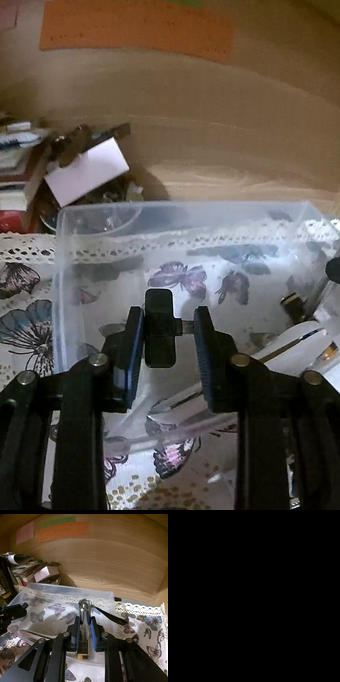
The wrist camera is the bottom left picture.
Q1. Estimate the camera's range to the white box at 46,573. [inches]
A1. ~9.4 inches

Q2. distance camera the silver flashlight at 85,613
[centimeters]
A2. ~10.4 centimeters

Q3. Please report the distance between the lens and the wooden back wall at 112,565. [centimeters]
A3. ~24.6 centimeters

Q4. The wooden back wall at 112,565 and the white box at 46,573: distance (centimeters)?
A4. ~22.5 centimeters

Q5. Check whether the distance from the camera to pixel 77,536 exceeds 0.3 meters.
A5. No

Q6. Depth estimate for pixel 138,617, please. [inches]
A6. ~8.4 inches

